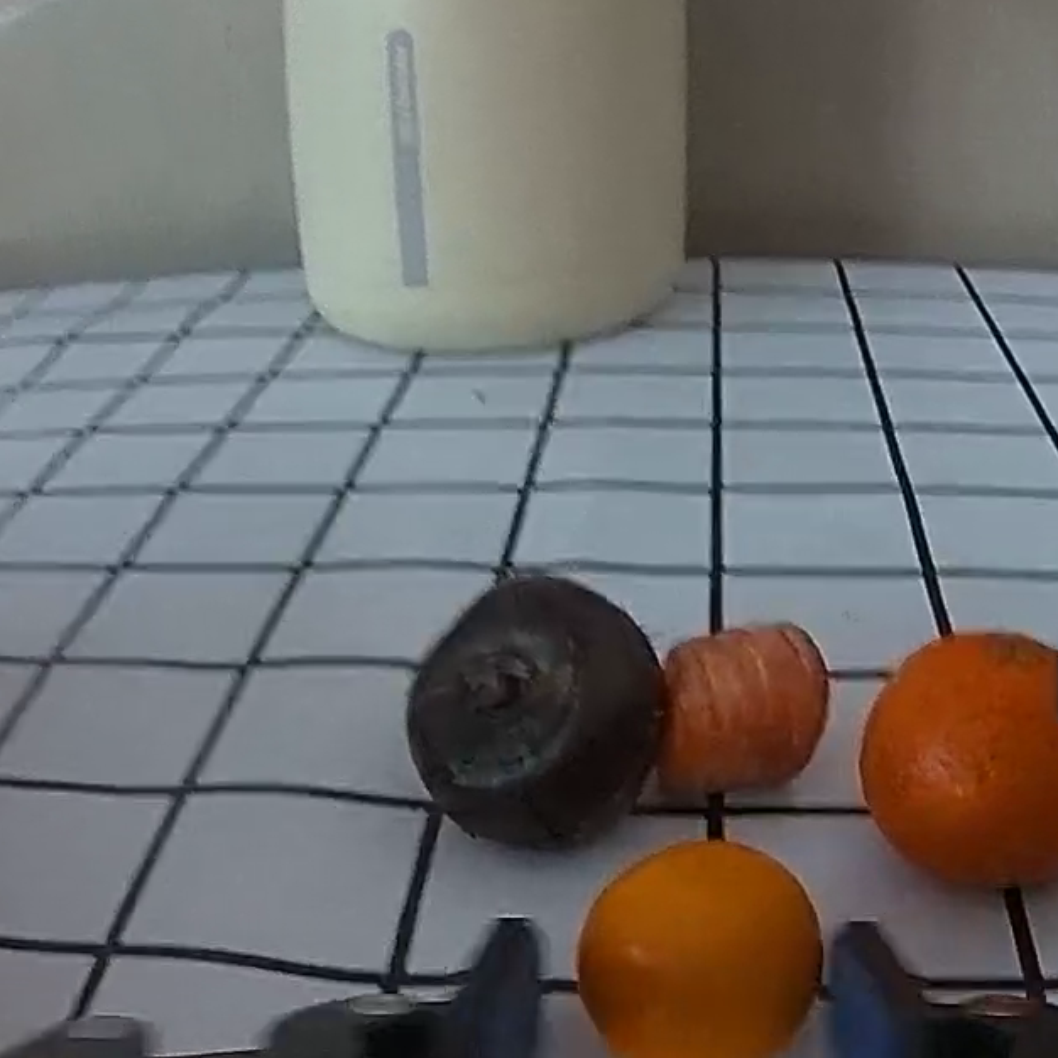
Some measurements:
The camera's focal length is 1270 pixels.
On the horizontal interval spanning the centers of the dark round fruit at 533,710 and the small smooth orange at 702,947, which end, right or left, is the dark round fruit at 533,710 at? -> Left.
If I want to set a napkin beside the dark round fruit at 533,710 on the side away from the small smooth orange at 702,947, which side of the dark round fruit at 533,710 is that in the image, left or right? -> Left.
